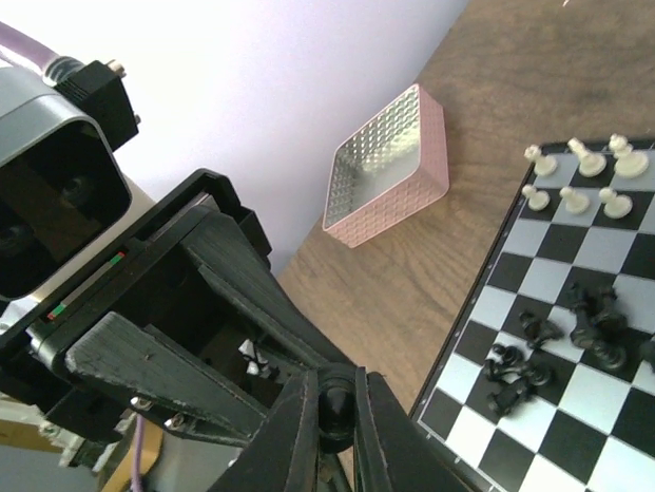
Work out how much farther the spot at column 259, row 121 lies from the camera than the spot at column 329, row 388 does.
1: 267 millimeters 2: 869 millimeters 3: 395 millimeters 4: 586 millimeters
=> 4
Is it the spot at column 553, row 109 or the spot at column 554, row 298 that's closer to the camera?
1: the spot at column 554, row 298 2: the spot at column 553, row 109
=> 1
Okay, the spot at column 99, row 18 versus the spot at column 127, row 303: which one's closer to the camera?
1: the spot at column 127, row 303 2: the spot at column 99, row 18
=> 1
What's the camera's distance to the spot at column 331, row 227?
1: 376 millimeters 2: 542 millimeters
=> 2
